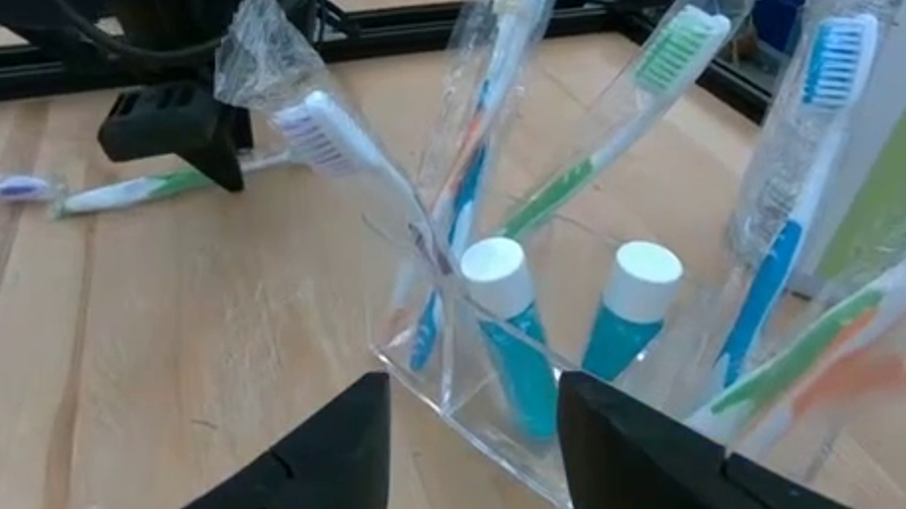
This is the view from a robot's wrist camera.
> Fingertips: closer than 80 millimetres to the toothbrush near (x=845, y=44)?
no
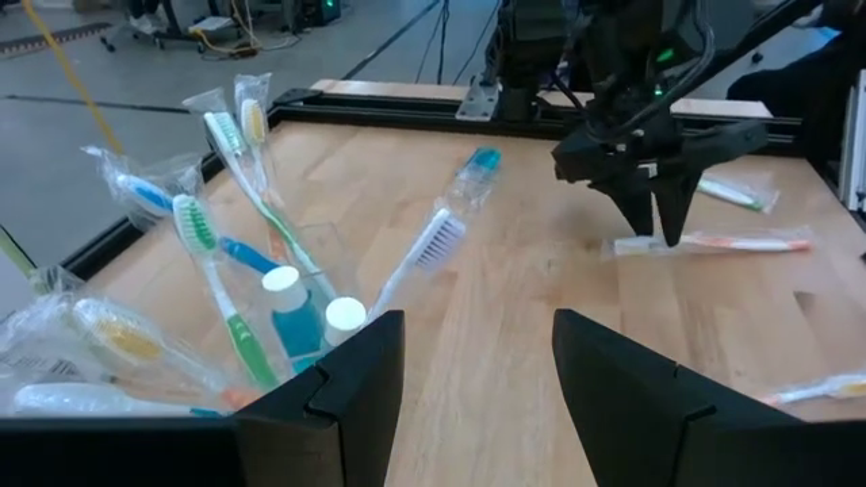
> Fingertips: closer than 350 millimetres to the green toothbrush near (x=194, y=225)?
yes
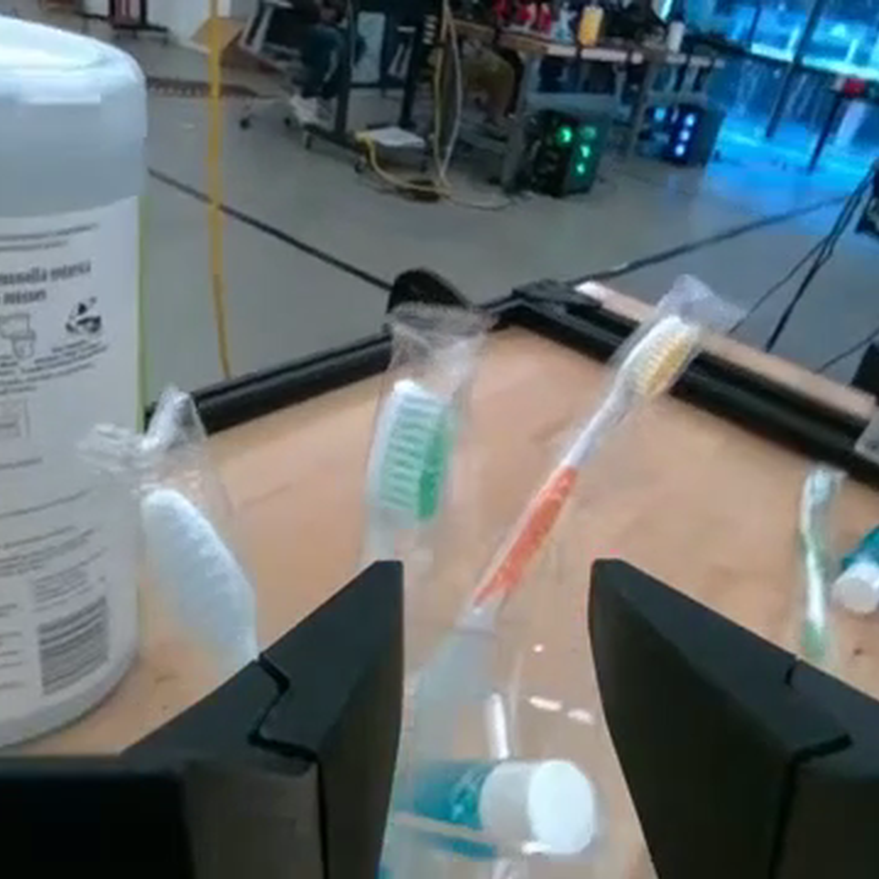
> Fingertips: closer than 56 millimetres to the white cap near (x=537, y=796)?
no
